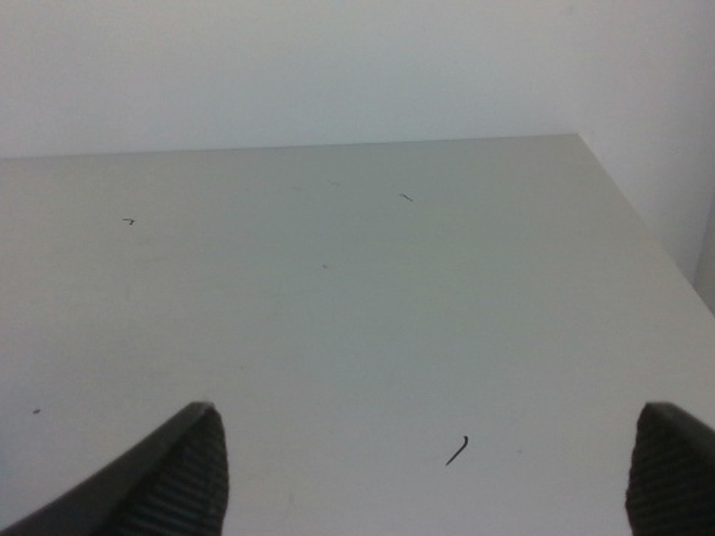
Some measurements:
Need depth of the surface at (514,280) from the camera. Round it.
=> 0.43m
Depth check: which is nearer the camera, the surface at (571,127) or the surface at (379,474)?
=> The surface at (379,474)
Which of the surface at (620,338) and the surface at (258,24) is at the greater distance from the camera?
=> The surface at (258,24)
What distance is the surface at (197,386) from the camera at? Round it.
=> 0.35m
